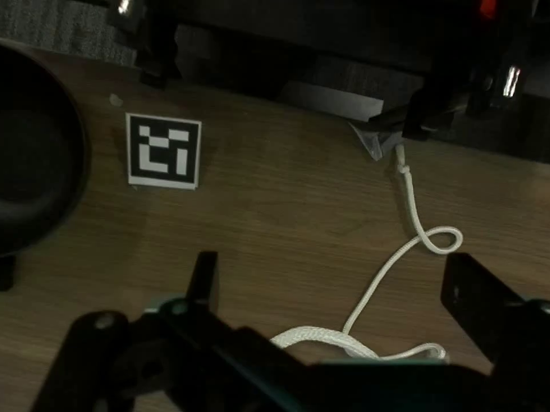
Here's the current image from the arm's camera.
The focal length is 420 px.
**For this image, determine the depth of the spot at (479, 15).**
283 mm.

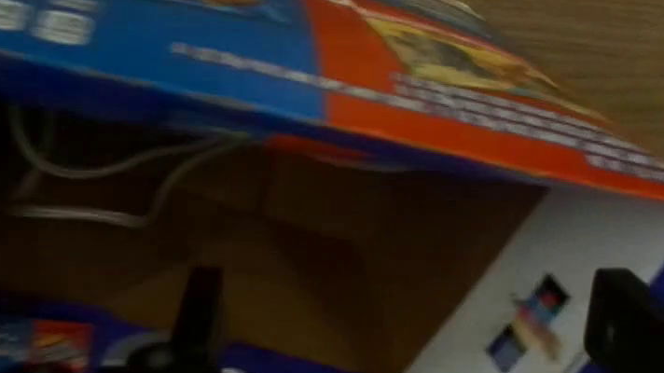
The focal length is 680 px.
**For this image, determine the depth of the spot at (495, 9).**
398 mm.

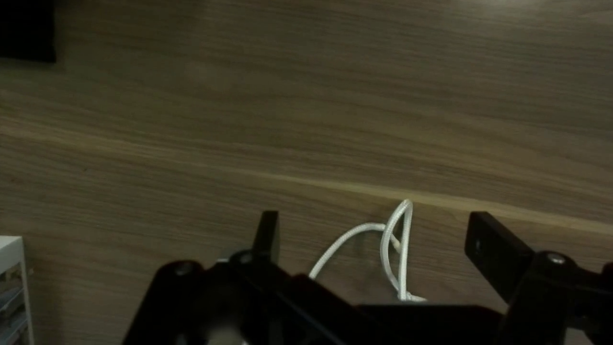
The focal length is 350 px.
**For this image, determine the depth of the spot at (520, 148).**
314 mm.

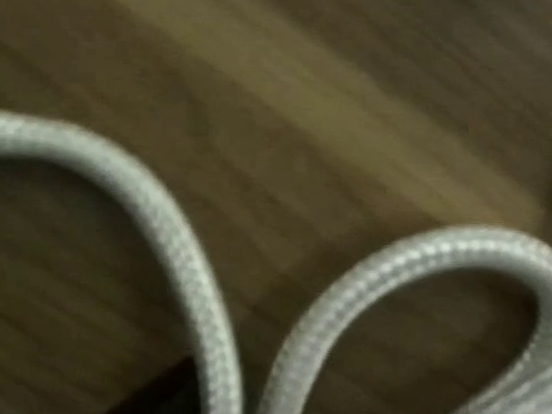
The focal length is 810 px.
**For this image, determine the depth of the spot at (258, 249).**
133 mm.

